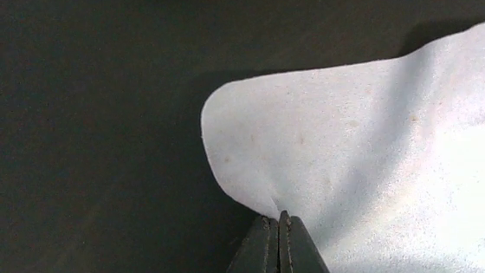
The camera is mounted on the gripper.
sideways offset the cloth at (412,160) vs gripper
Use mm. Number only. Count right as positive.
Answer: +39
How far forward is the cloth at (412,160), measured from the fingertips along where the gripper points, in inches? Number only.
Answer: 0.5
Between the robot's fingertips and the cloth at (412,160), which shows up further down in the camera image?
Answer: the robot's fingertips
